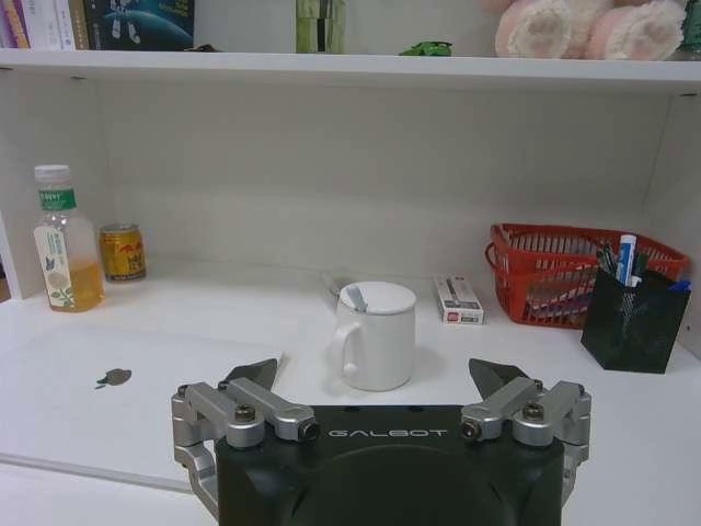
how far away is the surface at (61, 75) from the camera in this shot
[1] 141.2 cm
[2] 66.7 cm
2
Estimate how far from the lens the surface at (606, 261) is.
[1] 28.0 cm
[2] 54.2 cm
2
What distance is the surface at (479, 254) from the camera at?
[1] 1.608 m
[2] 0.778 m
2
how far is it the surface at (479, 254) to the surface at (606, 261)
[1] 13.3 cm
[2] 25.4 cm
2
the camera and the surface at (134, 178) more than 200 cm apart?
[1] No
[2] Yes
1
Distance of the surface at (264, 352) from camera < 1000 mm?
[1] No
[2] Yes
2
